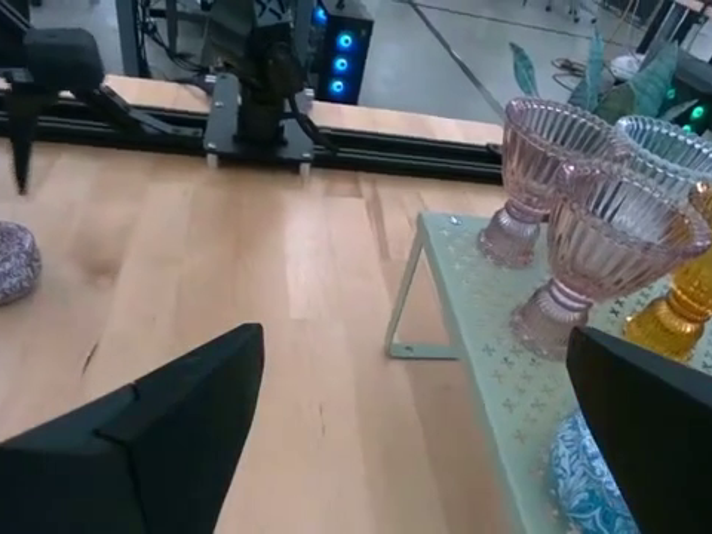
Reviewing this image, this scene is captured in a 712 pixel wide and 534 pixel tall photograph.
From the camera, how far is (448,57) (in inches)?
145.23

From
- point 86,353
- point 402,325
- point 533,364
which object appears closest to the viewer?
point 533,364

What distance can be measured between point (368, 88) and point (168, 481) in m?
3.059

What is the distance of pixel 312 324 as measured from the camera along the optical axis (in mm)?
412

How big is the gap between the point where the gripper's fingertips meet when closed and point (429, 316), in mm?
343

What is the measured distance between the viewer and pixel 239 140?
0.564m

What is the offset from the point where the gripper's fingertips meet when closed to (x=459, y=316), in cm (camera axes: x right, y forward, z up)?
(4.1, 15.0, -0.9)

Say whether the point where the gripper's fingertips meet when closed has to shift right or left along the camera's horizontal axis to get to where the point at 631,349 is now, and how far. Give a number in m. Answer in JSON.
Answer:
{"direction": "right", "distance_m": 0.037}

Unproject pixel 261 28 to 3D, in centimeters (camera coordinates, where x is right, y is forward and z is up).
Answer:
(-9.3, 47.7, 23.6)

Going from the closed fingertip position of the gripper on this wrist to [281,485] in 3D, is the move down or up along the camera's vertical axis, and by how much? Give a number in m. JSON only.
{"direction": "down", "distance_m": 0.121}

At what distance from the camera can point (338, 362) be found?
388 mm

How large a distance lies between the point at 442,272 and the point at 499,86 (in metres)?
3.444

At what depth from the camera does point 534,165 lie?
0.807 feet

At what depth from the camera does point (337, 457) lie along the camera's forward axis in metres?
0.329

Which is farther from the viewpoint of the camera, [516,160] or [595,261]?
[516,160]

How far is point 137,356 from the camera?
1.176ft

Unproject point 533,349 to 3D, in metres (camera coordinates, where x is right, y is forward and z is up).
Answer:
(0.093, 0.249, -0.043)

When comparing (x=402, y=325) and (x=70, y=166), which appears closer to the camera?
(x=402, y=325)

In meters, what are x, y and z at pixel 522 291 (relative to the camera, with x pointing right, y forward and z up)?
(0.100, 0.283, -0.015)

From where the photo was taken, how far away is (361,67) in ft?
8.564

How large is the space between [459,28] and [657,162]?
456.9cm

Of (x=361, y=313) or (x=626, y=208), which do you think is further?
(x=361, y=313)

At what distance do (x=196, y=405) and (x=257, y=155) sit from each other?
50.9cm

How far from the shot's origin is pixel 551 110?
0.276 metres

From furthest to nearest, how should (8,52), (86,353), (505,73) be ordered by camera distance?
(505,73) > (86,353) > (8,52)

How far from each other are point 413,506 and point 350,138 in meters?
0.458

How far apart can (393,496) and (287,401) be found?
0.327 ft
